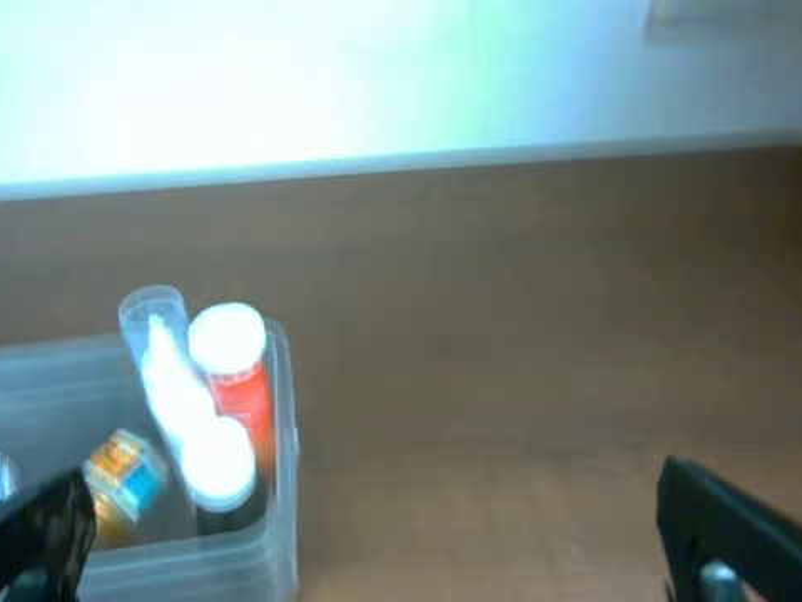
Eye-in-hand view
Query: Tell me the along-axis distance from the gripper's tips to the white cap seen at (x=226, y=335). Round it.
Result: 15 centimetres
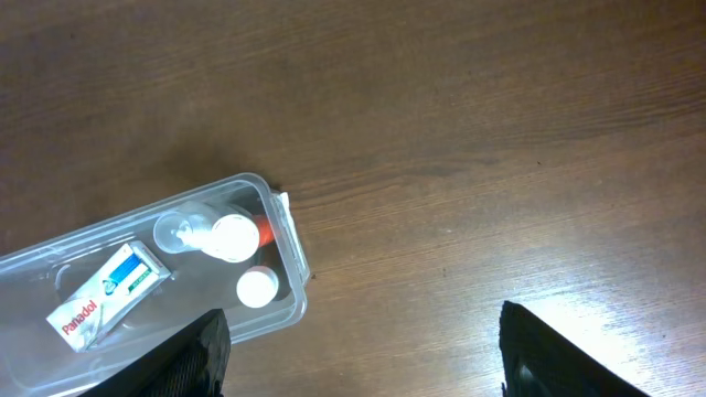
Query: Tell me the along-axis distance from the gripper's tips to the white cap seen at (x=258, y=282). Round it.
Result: 15 centimetres
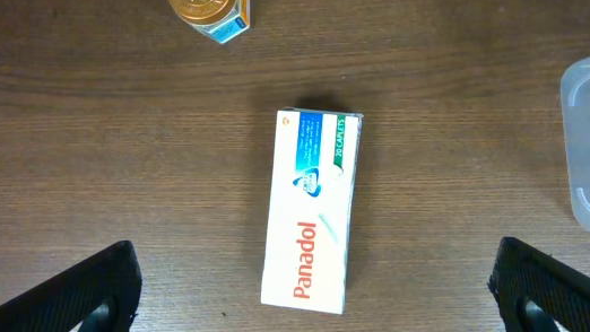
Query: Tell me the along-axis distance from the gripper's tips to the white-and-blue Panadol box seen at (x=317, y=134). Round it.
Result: 13 centimetres
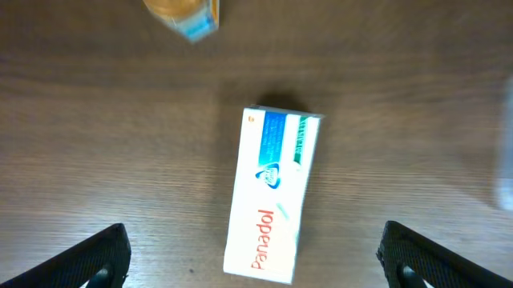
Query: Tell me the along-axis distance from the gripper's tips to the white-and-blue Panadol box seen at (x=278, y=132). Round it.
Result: 9 centimetres
